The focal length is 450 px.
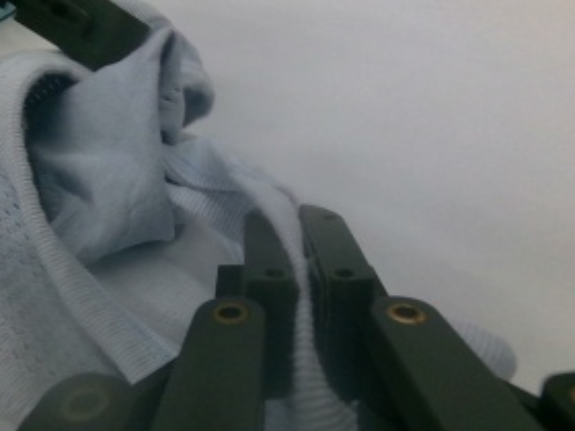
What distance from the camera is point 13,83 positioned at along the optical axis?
133 mm

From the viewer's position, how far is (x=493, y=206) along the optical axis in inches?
7.33

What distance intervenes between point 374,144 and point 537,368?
0.110m

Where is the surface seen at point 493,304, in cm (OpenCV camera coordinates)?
(7.0, 3.1, 16.0)

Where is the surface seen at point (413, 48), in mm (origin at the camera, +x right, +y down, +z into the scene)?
(70, -94, 255)

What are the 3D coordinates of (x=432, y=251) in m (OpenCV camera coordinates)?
(0.054, 0.014, 0.174)

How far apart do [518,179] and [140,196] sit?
153 millimetres

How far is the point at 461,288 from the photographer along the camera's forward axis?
0.538 ft

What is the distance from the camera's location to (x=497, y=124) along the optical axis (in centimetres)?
21.6

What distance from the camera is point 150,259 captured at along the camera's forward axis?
0.165 meters

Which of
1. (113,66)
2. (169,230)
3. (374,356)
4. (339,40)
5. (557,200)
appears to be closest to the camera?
(374,356)

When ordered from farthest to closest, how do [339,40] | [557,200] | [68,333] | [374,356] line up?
[339,40] → [557,200] → [68,333] → [374,356]

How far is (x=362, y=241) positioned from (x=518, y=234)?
0.192 ft

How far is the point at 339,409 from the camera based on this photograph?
8.0 centimetres

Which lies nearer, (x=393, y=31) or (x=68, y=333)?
(x=68, y=333)

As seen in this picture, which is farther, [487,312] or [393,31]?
[393,31]

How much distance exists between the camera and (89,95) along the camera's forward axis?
0.142 meters

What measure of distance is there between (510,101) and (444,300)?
0.389ft

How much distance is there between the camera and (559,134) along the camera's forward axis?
21.0 cm

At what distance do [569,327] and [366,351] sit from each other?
0.112 m

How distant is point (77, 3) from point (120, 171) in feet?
0.189

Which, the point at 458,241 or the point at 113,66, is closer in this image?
the point at 113,66

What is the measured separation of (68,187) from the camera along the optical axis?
5.75 inches
